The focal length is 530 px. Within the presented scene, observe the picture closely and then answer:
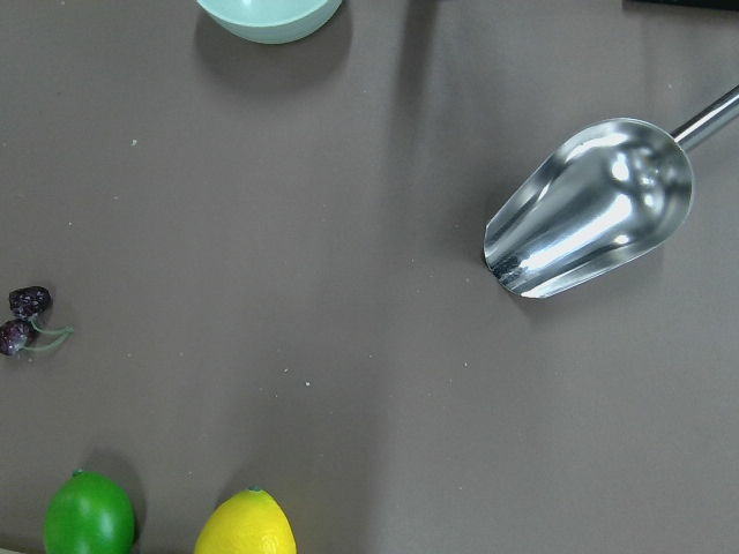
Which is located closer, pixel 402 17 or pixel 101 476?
pixel 101 476

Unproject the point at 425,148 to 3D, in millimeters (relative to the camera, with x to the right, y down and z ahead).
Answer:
(43, -101, 425)

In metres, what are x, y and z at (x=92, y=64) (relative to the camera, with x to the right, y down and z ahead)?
(-0.240, -0.183, 0.460)

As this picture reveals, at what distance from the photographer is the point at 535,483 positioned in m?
0.376

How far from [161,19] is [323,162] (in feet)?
0.653

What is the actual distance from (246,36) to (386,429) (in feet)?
1.057

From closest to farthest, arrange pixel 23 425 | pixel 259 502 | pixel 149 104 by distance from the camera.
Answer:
pixel 259 502
pixel 23 425
pixel 149 104

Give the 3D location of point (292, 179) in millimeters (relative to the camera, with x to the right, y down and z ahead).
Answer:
(-63, -77, 429)

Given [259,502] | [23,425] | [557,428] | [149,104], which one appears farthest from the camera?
[149,104]

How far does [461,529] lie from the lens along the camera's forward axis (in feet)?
1.226

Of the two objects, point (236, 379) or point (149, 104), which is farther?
point (149, 104)

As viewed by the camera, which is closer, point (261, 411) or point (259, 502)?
point (259, 502)

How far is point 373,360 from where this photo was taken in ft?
1.308

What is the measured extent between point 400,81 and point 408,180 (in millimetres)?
86

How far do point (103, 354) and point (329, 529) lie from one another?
0.712ft

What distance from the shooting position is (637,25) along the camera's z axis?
0.430m

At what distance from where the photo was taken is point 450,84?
43.3cm

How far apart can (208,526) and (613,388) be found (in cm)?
29.4

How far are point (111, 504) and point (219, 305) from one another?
0.155m

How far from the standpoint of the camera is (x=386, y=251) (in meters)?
0.413

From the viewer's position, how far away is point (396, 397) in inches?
15.46

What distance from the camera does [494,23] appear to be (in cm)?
44.0

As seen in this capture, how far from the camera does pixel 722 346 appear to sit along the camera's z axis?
0.382 meters
